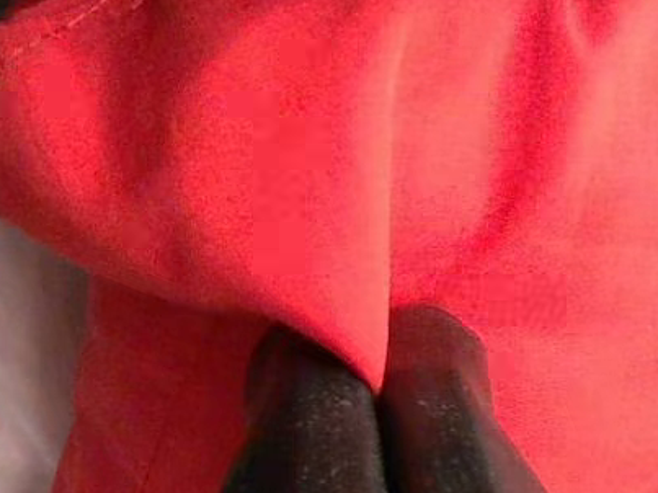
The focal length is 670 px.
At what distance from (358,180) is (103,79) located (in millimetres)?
33

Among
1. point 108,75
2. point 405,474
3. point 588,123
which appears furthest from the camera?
point 588,123

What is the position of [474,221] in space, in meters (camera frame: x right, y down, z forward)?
(0.021, -0.004, 0.099)

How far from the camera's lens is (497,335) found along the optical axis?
0.103 meters

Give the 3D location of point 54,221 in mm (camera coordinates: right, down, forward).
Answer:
(-34, -3, 80)

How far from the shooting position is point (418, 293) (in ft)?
0.315

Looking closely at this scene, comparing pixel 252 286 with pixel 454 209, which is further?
pixel 454 209

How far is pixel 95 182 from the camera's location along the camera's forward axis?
7.8cm

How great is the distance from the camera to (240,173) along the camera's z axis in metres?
0.075

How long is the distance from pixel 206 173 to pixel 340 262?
1.9cm

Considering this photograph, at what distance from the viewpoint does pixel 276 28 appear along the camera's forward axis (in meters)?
0.080

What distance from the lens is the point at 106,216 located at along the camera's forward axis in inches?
3.08

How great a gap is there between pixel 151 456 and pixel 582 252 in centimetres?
7.8

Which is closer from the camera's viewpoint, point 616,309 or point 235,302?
point 235,302

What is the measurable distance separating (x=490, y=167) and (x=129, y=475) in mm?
81

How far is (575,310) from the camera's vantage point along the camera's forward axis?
107 millimetres

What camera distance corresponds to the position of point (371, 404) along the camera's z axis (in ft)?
0.219

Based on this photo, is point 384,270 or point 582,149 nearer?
point 384,270

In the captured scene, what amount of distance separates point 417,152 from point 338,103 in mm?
18

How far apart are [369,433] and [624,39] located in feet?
0.244

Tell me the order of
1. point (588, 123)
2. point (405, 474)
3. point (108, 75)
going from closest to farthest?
point (405, 474), point (108, 75), point (588, 123)

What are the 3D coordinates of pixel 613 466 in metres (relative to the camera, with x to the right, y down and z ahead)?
(0.052, 0.041, 0.121)

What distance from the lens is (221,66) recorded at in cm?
7.8
